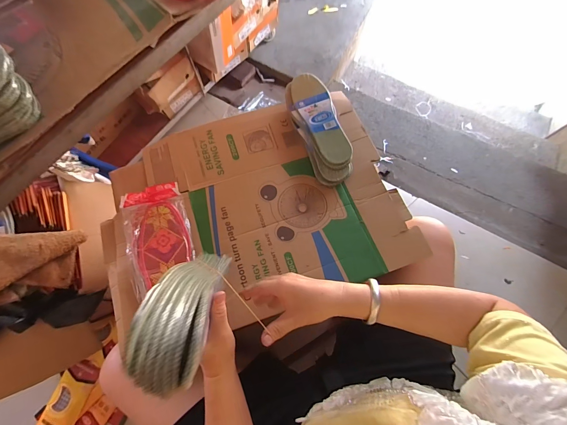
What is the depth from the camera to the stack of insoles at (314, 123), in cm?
59.0
